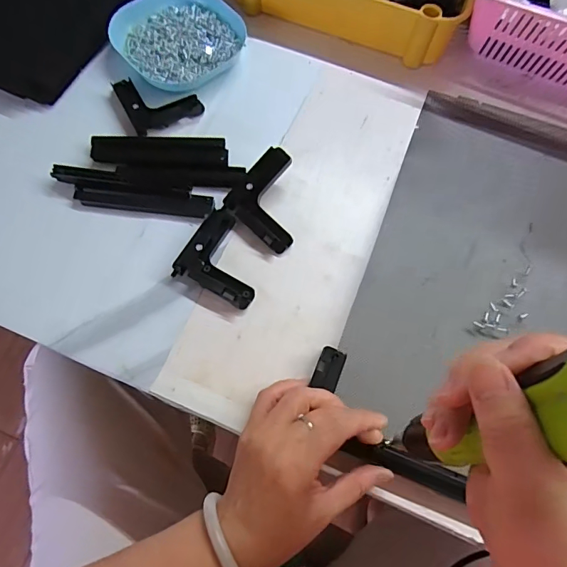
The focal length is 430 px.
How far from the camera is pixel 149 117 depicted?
1.444 feet

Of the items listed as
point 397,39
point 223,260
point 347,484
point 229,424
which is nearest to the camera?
point 347,484

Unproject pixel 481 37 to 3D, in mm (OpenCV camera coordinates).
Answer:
(213, -264, 463)

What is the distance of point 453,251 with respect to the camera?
41.7cm

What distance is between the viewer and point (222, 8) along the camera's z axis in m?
0.488

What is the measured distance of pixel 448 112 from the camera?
1.546 feet

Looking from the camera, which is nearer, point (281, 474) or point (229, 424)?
point (281, 474)

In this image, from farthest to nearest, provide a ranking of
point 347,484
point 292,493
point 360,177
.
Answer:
1. point 360,177
2. point 347,484
3. point 292,493

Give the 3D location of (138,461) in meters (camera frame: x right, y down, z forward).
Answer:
(-0.159, 0.196, 0.473)

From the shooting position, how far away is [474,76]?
0.493m

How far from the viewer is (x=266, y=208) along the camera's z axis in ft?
1.346

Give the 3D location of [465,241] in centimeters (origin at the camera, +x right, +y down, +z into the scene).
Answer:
(17.8, -4.1, 42.2)

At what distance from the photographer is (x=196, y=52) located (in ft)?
1.553

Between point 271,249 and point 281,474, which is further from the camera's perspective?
point 271,249

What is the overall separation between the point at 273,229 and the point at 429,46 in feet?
0.904

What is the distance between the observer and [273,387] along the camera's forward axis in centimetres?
34.2

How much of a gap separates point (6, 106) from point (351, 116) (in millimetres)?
357

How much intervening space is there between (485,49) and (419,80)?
3.15 inches

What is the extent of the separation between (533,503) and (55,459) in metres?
0.461

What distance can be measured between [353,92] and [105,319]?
1.151 feet

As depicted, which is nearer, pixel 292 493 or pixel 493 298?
pixel 292 493

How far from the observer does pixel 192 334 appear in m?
0.369

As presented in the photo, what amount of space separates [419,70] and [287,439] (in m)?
0.430
